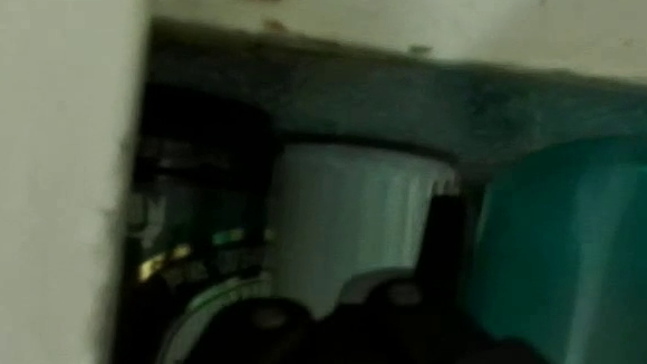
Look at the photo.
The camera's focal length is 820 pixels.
Comparing the spot at pixel (135,249) with the spot at pixel (324,257), the nearer to the camera is the spot at pixel (135,249).
The distance from the spot at pixel (605,344) to the spot at pixel (74,235) is 93 millimetres.
Relative to the camera, the spot at pixel (527,31) sits at a depth of 130 millimetres.
As far as I can tell, the spot at pixel (605,344) is 144 millimetres from the camera.
The spot at pixel (6,284) lies at roughly 96 millimetres from the camera.
The spot at pixel (74,235) appears at a camera distance of 98 millimetres.
The spot at pixel (585,93) lies at roughly 138 millimetres from the camera.
